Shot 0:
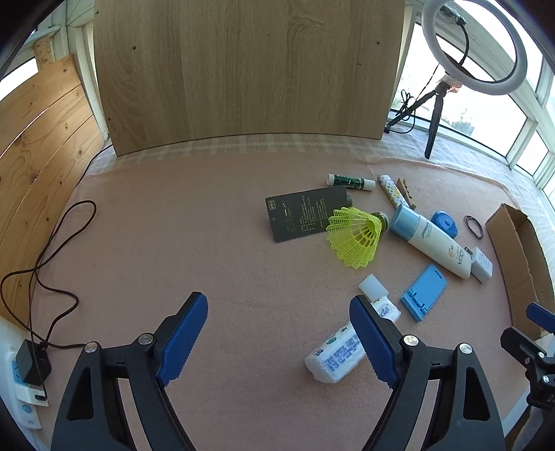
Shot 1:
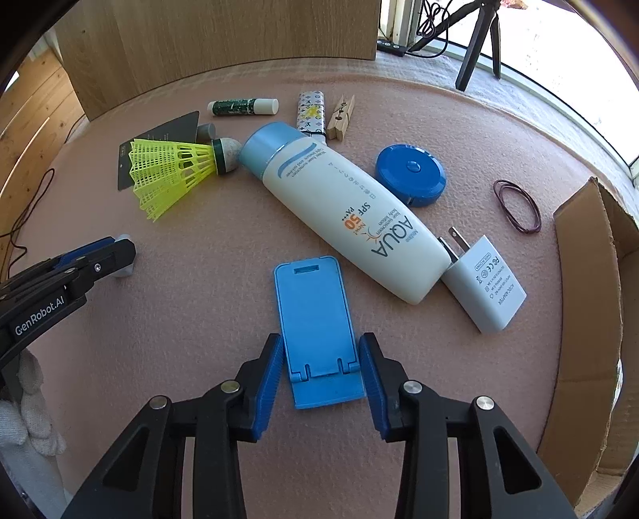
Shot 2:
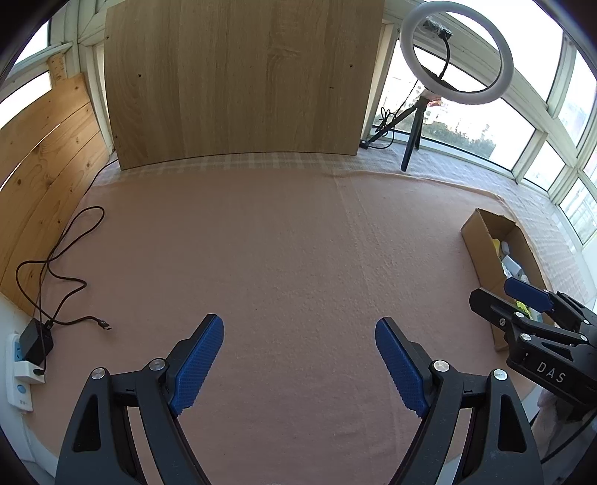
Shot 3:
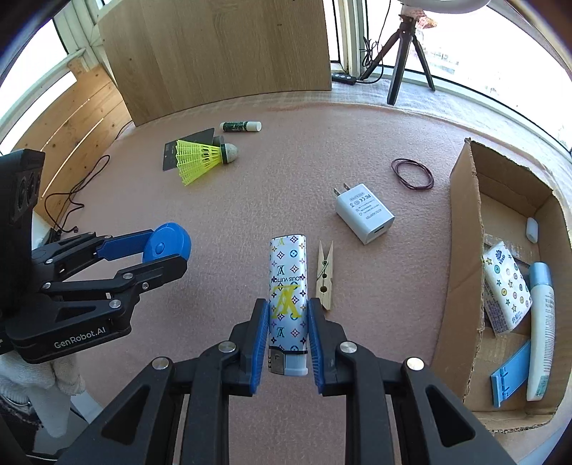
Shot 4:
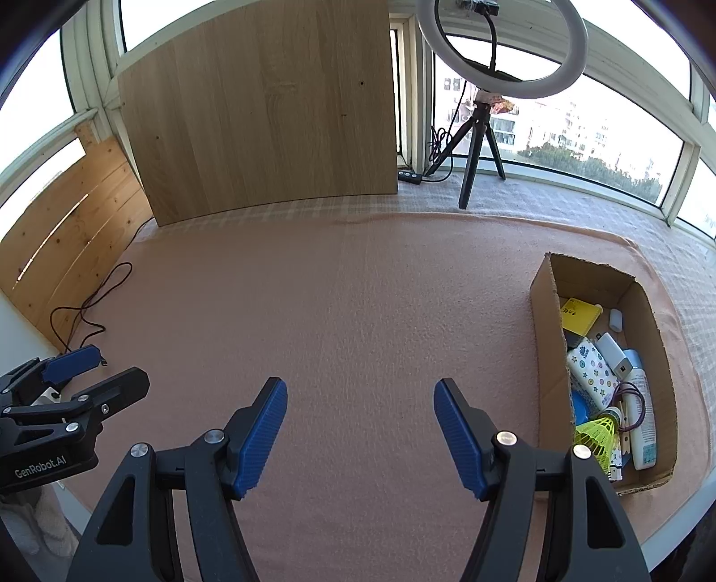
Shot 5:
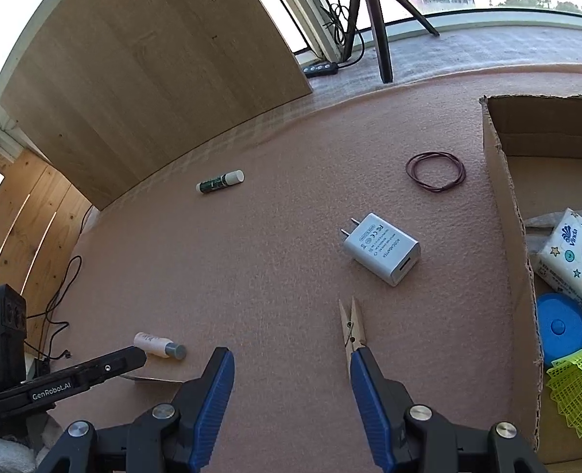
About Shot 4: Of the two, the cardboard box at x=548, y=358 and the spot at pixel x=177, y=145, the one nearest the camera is the cardboard box at x=548, y=358.
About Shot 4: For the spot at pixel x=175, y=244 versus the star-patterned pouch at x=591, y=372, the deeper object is the spot at pixel x=175, y=244.
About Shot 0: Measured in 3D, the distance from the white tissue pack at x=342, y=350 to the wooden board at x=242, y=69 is 37.8 cm.
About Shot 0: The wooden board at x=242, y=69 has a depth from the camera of 25.7 cm.
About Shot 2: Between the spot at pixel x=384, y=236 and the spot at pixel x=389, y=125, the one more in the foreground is the spot at pixel x=384, y=236.
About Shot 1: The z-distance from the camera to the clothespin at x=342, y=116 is 16.4 cm.
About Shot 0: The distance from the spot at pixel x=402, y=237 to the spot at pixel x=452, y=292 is 10.5 cm.
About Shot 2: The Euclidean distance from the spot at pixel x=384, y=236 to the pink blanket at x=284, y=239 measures 16.0 cm.
